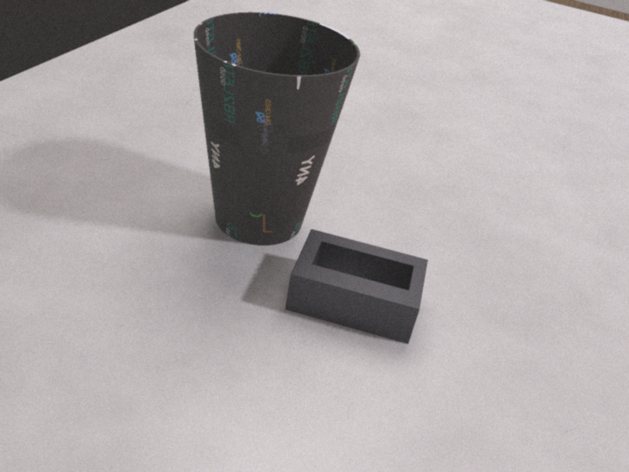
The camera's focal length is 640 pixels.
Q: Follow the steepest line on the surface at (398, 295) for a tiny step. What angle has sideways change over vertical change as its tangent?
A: about 90°
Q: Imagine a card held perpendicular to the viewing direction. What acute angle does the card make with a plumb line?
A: about 37°
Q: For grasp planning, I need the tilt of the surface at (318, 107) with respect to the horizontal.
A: about 82°
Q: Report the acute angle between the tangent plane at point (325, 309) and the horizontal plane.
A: about 90°
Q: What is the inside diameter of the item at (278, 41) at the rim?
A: about 84 mm
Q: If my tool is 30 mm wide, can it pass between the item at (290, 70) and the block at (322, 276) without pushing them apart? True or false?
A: false
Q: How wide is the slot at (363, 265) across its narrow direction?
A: about 22 mm
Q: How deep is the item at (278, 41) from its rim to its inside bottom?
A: about 112 mm
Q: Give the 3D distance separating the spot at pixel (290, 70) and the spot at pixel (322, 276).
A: about 132 mm
